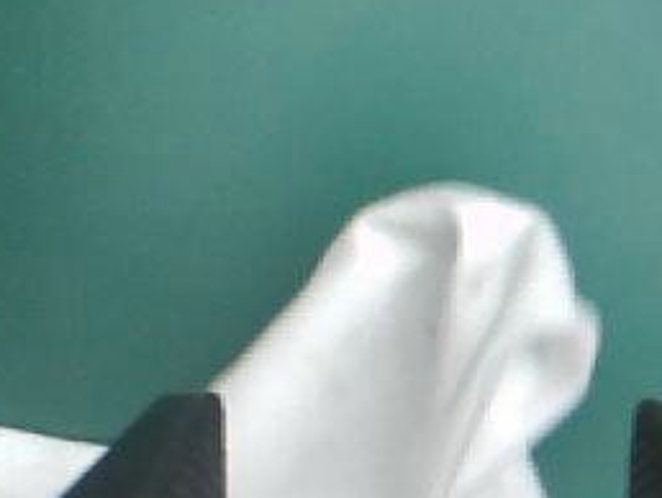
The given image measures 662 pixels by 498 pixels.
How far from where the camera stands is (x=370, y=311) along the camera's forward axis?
209 millimetres

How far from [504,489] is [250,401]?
44mm

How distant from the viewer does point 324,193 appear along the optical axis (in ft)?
0.686

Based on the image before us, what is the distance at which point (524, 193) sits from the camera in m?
0.207

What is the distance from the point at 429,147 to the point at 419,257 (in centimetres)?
1.8

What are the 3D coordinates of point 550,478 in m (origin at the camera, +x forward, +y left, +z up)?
(0.209, -0.036, -0.038)

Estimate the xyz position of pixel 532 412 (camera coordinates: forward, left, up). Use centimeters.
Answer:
(20.9, -3.3, -2.7)

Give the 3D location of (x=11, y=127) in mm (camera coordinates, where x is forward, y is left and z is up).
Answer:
(211, 52, 20)

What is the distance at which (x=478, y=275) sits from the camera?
0.208 m

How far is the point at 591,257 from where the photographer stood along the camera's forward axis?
207 mm

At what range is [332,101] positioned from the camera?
20.8 cm

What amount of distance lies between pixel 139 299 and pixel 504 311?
0.197 ft

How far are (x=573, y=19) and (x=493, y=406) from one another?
0.065 metres

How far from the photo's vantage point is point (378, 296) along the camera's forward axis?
0.208m

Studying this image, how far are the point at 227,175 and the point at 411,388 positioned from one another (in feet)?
0.152

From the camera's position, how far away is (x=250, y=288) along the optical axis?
0.692 ft

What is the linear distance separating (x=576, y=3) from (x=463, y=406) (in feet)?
0.226

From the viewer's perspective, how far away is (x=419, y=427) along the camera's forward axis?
0.690 feet
